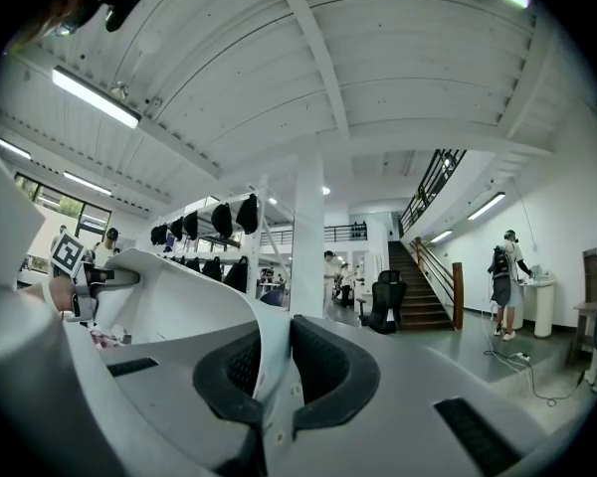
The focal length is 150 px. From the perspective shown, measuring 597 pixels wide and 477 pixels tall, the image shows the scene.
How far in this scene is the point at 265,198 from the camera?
94.9 cm

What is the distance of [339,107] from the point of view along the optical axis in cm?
105.2

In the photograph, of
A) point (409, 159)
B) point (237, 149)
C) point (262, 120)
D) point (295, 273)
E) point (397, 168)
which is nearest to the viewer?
point (295, 273)

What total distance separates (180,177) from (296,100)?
231.5cm

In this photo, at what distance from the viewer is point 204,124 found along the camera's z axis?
4.334 ft

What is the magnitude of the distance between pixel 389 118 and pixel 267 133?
1.349 m

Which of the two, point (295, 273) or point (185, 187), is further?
point (185, 187)

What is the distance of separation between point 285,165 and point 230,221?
1081mm

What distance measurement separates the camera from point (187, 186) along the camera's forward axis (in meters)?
2.437

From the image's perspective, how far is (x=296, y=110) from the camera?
4.136 ft

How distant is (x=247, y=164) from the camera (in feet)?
6.118

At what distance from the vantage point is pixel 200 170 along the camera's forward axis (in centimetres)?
180.3

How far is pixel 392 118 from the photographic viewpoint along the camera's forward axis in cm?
117.8

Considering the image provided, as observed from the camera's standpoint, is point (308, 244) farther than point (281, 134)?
No

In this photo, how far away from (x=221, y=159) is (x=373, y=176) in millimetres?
5898

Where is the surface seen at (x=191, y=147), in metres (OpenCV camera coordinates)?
(-1.441, -1.242, 1.608)

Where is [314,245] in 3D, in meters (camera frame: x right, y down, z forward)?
(0.134, 0.061, 1.225)

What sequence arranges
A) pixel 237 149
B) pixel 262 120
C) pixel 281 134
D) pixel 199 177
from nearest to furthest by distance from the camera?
pixel 262 120 < pixel 281 134 < pixel 237 149 < pixel 199 177

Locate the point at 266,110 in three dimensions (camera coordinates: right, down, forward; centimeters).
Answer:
(-32.4, -130.3, 125.3)

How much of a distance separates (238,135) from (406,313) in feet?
13.691

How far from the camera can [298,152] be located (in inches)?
61.07

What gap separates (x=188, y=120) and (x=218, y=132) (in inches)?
15.07

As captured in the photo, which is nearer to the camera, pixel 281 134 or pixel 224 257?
pixel 224 257
